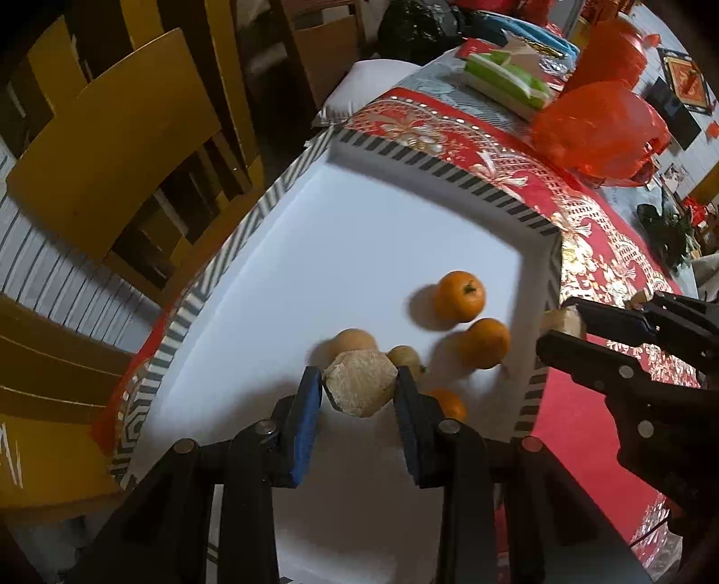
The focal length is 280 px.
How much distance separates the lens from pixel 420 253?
8.02 inches

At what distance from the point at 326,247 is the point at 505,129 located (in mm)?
338

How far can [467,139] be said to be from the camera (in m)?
0.270

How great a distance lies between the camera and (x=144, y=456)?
0.129 meters

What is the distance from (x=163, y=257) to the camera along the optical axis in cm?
55.4

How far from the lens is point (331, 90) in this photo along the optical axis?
0.595m

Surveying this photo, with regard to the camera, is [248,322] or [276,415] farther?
[248,322]

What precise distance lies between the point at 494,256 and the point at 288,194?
17.5 centimetres

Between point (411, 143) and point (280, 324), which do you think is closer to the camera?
point (280, 324)

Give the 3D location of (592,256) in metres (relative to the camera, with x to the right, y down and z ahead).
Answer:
(0.267, -0.052, 0.227)

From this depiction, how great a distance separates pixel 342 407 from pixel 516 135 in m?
0.418

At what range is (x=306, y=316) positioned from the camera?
7.12 inches

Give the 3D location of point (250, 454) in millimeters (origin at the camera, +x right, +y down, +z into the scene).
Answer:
(-29, 42, 63)

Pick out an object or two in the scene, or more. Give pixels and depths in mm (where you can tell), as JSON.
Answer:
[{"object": "green-white pack", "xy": [508, 80]}, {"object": "pale tan peeled chunk", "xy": [361, 389], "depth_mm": 108}, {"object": "orange plastic bag", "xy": [597, 131]}]

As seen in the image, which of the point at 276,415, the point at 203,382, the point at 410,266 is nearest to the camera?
the point at 276,415

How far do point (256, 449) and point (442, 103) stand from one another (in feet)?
1.399

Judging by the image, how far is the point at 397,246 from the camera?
20.4 centimetres

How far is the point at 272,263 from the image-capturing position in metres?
0.192
